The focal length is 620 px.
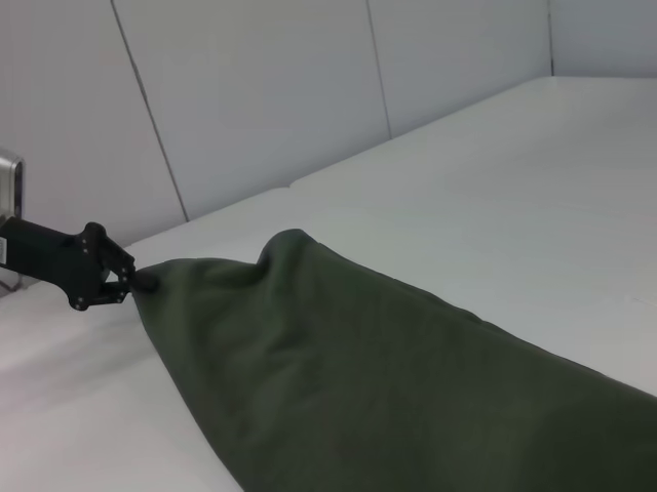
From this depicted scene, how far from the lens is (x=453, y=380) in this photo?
44.6cm

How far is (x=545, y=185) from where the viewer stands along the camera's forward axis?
732mm

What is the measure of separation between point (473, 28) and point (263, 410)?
856 mm

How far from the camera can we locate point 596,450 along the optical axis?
362 millimetres

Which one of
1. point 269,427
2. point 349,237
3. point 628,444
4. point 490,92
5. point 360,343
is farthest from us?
point 490,92

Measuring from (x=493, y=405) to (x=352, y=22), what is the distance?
0.715 meters

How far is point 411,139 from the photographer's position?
1.035m

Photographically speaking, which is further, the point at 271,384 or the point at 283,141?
the point at 283,141

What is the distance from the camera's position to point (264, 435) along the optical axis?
0.441 metres

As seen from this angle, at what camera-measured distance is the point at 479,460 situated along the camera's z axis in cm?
37.5

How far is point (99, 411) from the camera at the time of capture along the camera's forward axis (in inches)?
20.26

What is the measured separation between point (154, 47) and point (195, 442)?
56.2 cm

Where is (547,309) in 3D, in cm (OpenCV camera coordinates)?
(17.1, 4.9, 50.1)

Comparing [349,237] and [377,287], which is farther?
[349,237]

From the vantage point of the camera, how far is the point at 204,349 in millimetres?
554

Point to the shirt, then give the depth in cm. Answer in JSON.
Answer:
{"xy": [390, 379], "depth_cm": 46.4}

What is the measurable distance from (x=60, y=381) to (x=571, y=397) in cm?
44.1

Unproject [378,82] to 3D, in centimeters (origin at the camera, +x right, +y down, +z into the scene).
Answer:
(7.1, -27.2, 102.2)
